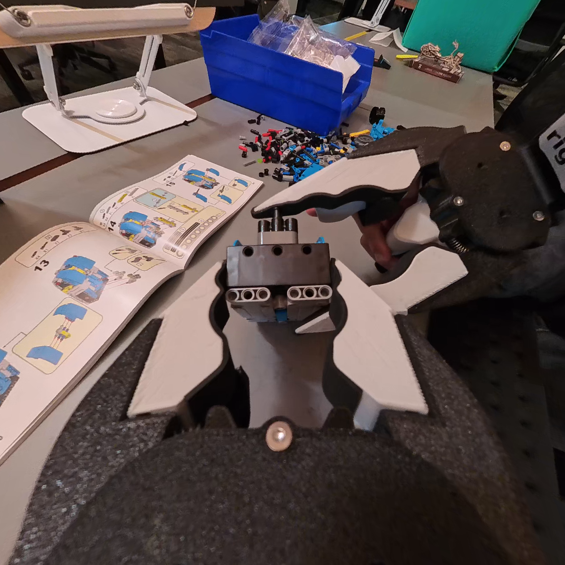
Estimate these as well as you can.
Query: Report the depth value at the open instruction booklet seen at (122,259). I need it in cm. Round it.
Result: The open instruction booklet seen at (122,259) sits about 23 centimeters away.
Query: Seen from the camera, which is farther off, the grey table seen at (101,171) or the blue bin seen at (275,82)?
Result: It's the blue bin.
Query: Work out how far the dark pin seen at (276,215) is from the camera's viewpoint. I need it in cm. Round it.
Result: The dark pin seen at (276,215) sits about 14 centimeters away.
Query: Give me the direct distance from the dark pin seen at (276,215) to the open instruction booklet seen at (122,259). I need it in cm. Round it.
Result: roughly 18 centimeters
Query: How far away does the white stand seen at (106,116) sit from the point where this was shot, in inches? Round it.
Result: The camera is 15 inches from the white stand seen at (106,116).
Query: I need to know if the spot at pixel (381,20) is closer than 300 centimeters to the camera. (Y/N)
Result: Y
